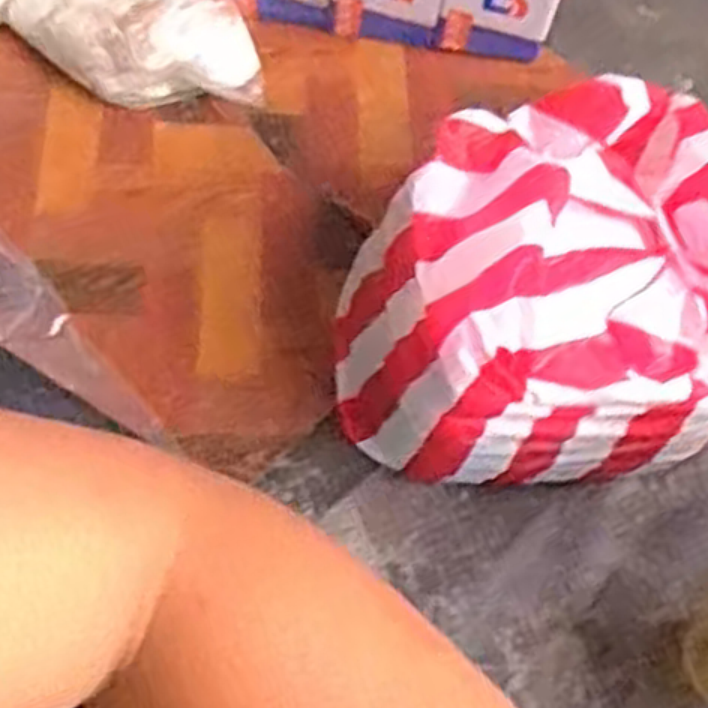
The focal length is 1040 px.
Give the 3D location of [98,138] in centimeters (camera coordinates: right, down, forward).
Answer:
(-35.0, -29.4, 138.4)

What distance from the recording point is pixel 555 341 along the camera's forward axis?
0.98 meters

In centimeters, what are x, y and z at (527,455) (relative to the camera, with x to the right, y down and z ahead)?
(18.4, 10.3, 113.0)

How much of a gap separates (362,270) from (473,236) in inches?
8.75

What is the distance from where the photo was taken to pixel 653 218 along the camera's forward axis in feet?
3.64

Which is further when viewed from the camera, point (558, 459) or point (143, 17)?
point (143, 17)

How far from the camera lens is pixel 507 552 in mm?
1202

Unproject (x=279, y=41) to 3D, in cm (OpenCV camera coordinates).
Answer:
(-11.3, -47.4, 151.8)

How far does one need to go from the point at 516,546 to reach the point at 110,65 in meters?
0.81

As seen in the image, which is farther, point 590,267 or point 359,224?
point 359,224

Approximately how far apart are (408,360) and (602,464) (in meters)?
0.24

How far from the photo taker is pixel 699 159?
1087mm

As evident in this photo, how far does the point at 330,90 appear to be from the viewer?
5.125 ft

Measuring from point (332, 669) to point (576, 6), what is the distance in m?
1.46

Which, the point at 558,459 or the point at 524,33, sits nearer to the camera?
the point at 558,459

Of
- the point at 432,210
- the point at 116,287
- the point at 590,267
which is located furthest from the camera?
the point at 116,287

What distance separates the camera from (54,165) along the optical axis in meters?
1.37

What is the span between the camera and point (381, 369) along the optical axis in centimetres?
117.2

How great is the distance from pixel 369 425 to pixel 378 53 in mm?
604

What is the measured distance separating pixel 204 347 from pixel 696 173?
2.036 ft

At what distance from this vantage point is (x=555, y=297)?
0.97 meters

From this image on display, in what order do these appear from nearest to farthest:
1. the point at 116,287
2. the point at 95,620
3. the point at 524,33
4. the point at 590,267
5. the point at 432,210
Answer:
the point at 95,620
the point at 590,267
the point at 432,210
the point at 116,287
the point at 524,33

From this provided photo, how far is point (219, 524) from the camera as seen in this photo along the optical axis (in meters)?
0.33
